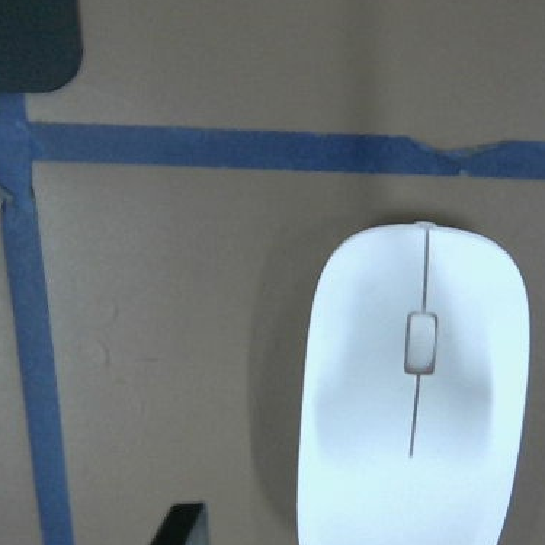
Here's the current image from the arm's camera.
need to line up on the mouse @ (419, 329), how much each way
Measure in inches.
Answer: Shift it 0.1 inches to the right and 1.6 inches up.
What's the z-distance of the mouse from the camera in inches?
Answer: Somewhere near 6.7 inches.
